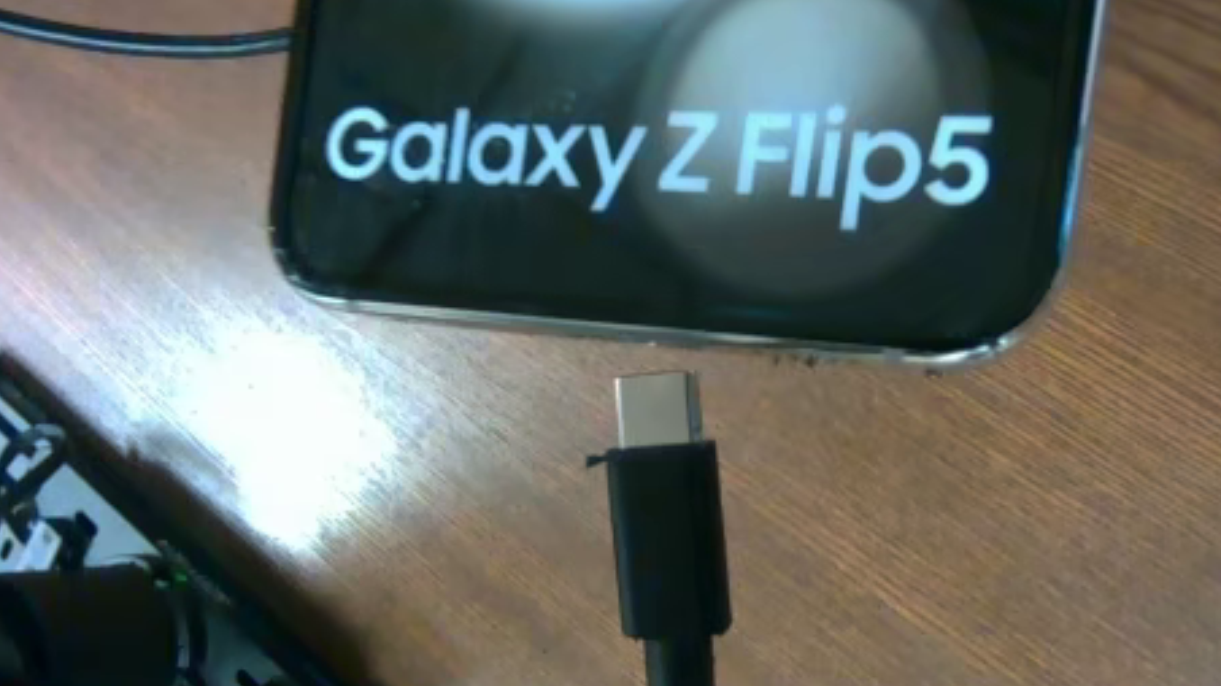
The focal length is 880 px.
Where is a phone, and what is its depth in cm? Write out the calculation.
Location: (655, 163)
Endpoints: (276, 176), (1076, 176)
Size in the image = 1076 - 276 = 800 px
True size ≈ 7.1 cm
Distance from the camera = focal length × true size / size in the image = 880 × 7.1 / 800 = 7.8 cm
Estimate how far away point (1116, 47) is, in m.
0.270
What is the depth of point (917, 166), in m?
0.069
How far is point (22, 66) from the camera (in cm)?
44.1
